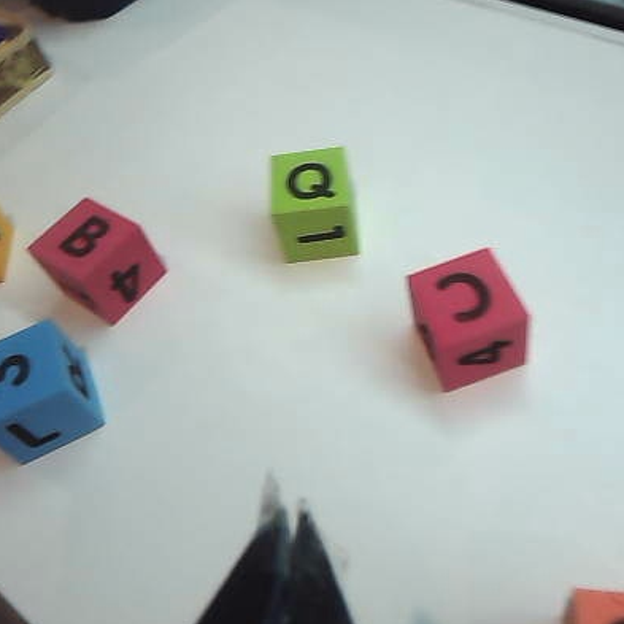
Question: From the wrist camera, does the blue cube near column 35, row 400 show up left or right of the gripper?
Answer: left

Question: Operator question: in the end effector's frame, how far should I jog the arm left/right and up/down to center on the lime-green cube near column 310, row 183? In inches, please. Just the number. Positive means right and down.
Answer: [-1.1, 4.7]

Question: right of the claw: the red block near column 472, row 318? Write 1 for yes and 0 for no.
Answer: 1

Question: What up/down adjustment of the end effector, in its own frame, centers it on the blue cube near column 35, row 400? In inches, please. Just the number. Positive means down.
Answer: 7.3

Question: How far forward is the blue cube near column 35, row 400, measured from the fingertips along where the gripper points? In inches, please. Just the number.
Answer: 8.5

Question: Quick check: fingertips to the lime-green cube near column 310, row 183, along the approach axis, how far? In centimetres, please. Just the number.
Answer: 34.4

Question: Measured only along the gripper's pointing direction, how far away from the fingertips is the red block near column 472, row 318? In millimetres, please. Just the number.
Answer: 241

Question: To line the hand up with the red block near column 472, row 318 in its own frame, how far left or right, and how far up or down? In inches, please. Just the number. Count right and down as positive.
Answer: [2.5, 5.7]

